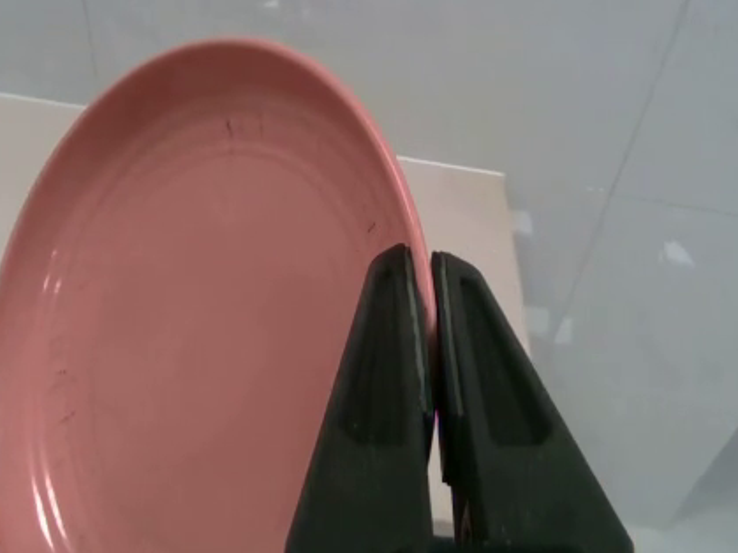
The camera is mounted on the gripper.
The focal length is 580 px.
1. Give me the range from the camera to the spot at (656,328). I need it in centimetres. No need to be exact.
89
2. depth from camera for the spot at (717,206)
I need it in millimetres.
758
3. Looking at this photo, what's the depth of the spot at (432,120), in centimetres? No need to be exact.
74
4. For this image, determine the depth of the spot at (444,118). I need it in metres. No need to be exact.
0.74
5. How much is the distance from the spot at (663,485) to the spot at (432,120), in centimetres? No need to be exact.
87
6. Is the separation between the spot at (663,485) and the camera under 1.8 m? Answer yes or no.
Yes.
